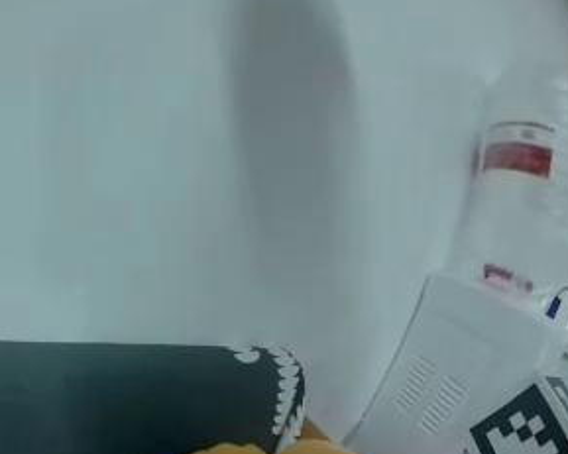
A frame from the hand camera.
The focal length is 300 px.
> Would you say point <142, 228> is behind point <419, 366>, depth-wise, from the camera's view?
No
> How far from the camera would you say point <166, 183> is in inches? Reply in plain English.
From the look of it, point <166, 183> is 13.3 inches from the camera.
> Which one is deeper in the image, point <89, 256> or point <354, 113>? Reply in plain English.
When point <354, 113> and point <89, 256> are compared by camera distance, the farther is point <354, 113>.
> Estimate the distance between the camera and point <331, 230>. [inches] Reply in plain English.
From where the picture was taken, point <331, 230> is about 19.7 inches away.
> How far away from the viewer does point <388, 378> sit in inches? Reply in plain English.
The depth at point <388, 378> is 27.9 inches.
